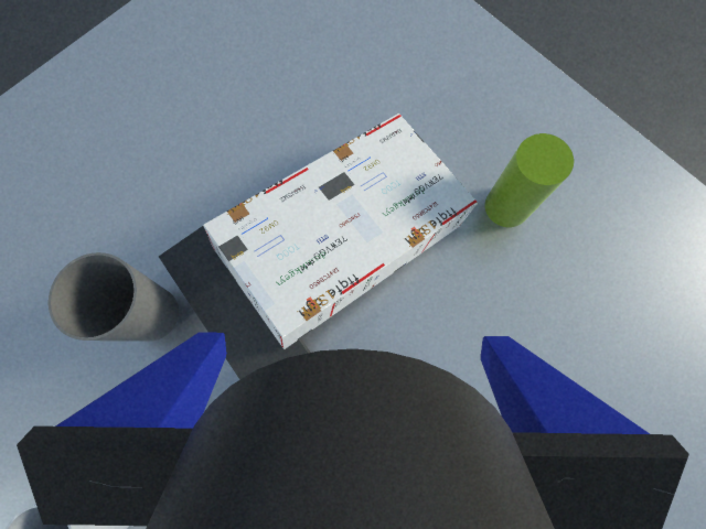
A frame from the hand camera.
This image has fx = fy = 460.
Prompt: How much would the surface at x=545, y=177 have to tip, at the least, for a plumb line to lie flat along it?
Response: Around 90 deg

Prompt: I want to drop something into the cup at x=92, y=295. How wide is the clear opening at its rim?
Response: Around 5.0 centimeters

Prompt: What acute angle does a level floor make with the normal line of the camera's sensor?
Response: Around 76 deg

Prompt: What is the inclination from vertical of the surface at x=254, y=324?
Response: Around 90 deg

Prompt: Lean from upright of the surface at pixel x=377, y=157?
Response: Around 80 deg

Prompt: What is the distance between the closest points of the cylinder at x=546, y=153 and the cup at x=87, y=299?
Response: Around 24.3 centimeters

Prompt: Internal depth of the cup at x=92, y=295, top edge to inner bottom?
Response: Around 7.5 centimeters

